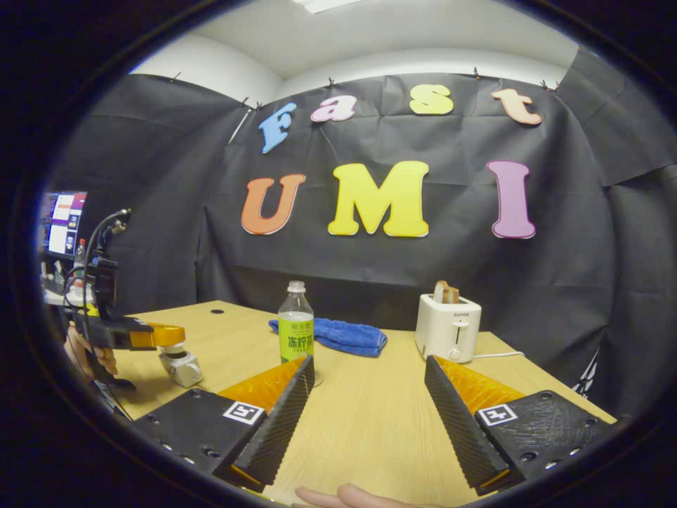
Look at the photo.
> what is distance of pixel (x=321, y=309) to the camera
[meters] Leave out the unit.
0.825
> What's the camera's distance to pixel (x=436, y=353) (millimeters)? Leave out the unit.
430
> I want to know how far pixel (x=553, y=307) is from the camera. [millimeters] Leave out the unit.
452
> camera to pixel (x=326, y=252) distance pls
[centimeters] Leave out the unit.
83.1
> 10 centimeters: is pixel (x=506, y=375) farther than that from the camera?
Yep
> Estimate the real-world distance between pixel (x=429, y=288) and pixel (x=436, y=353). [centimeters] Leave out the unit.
28.0
